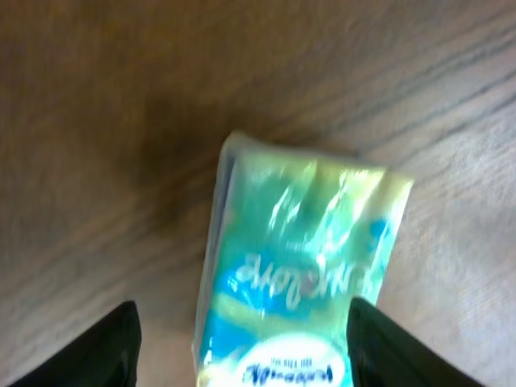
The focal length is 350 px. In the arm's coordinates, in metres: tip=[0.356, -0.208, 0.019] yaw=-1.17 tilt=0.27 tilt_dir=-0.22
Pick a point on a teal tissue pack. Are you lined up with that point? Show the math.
Teal tissue pack: pixel (307, 208)
Where the gripper would land: (240, 310)
Gap right in the picture ≈ 0.019 m
Gap up in the picture ≈ 0.029 m
Picture right, in the arm's axes = (cos(yaw), sin(yaw)) = (cos(-1.17), sin(-1.17)) = (0.390, -0.921)
Picture up, in the arm's axes = (-sin(yaw), cos(yaw)) = (0.921, 0.390)
Move = gap right × picture right + gap up × picture up = 0.019 × (0.390, -0.921) + 0.029 × (0.921, 0.390) = (0.034, -0.006) m
New position = tip + move = (0.356, -0.208) + (0.034, -0.006) = (0.390, -0.214) m
Length of the move = √(0.034² + (-0.006)²) = 0.035 m
Lined up (within 0.02 m)? 0.035 ≥ 0.02, so no
